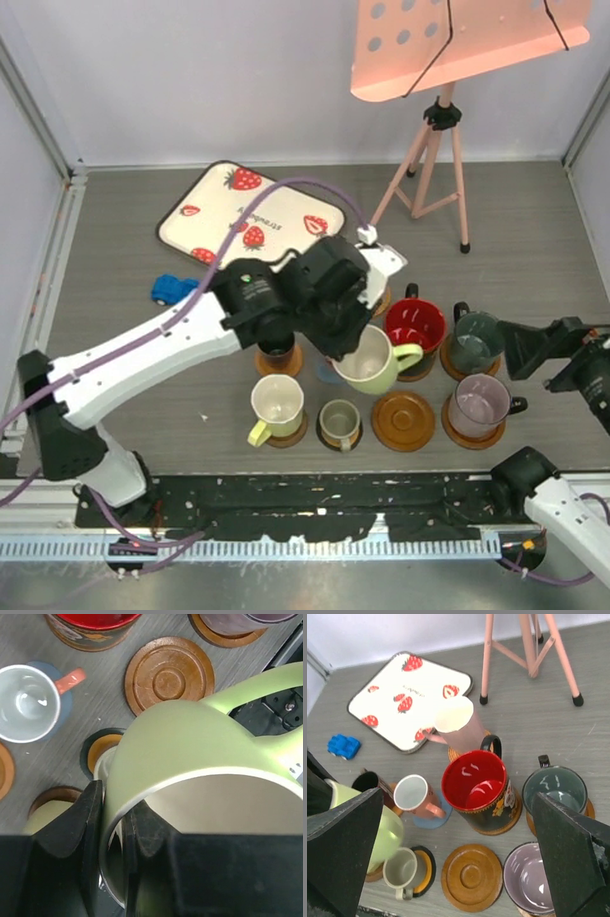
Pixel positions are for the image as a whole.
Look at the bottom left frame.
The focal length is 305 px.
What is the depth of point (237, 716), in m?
0.389
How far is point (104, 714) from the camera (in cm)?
36.8
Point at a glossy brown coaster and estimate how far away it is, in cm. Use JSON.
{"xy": [168, 674], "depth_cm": 36.1}
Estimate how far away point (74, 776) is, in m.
0.378
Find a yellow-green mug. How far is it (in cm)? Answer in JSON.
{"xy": [211, 755], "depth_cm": 10.1}
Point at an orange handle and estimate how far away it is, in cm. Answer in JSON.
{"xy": [70, 681], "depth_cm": 28.3}
